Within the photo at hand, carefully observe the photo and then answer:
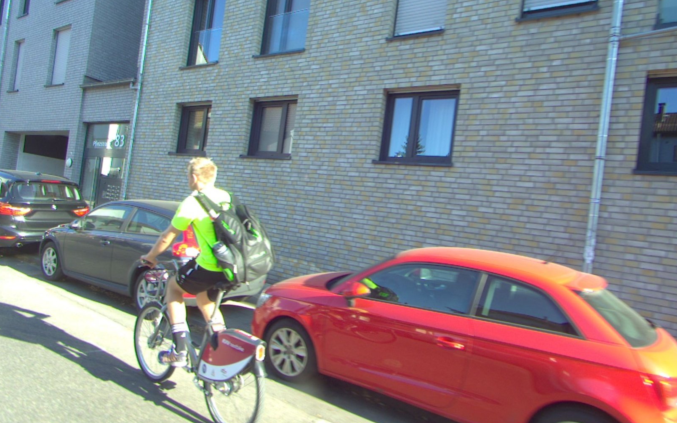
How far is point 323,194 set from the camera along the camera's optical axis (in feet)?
25.7

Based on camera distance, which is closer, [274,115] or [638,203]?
[638,203]

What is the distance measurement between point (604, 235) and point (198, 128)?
9.61 m

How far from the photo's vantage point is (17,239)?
25.2ft

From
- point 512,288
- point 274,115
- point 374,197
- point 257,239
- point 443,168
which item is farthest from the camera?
point 274,115

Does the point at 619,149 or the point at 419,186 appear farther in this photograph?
the point at 419,186

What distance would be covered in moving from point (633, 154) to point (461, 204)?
2.25m

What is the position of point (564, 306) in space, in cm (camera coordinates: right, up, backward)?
(160, -65, -292)

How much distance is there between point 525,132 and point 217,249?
493 cm

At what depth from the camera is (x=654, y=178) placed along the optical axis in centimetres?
512

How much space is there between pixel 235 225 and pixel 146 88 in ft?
34.1

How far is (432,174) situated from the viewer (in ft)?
22.0

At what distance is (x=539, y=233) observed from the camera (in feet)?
18.9

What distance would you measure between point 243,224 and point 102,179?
12038 mm

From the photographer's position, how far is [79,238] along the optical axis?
6190mm

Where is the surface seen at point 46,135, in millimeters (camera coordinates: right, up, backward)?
(-10933, 2734, -15679)

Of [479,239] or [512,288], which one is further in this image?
[479,239]

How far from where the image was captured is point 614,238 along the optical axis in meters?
5.29

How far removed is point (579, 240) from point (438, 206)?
6.52 feet

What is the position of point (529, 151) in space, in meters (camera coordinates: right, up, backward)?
(2.73, 0.83, -5.95)

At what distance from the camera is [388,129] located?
24.5 feet

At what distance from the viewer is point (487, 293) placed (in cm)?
319

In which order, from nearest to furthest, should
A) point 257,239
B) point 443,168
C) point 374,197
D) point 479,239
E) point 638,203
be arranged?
1. point 257,239
2. point 638,203
3. point 479,239
4. point 443,168
5. point 374,197
